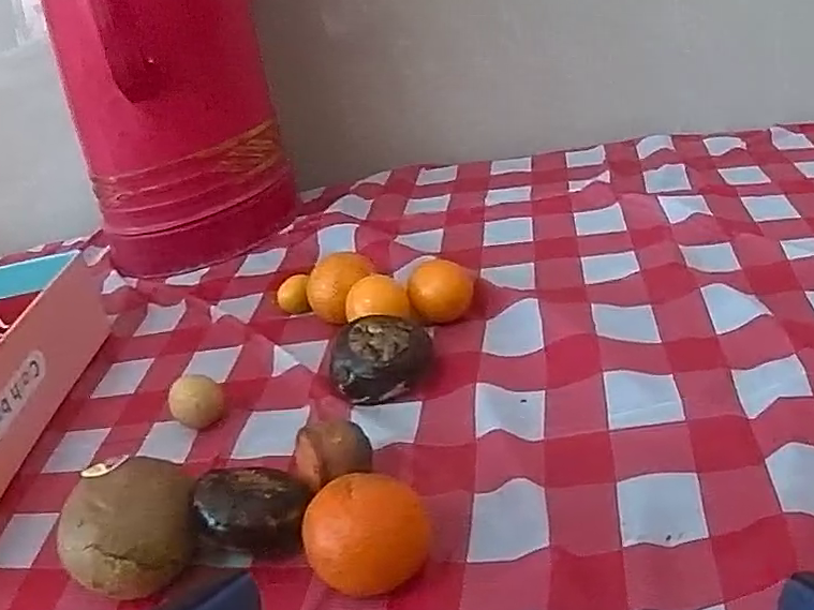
Query: the large orange near (366, 524) or the small round tan fruit near (198, 399) nearer to camera
Result: large orange
Query: How far is the dark fruit near (378, 355) from the brown round fruit near (127, 534)? Answer in centimetres. Leave out the unit.
Result: 13.3
Query: Judging by the image, how wide do you think the dark fruit near (378, 355) is? Answer in centimetres. Leave out the unit.
Result: 4.5
Query: How broad is the large orange near (366, 524)? Answer in centimetres. Leave out the unit.
Result: 4.1
Query: need distance the small round tan fruit near (198, 399) to the large orange near (366, 524)
Answer in centimetres. Leave out the unit.
Result: 13.9
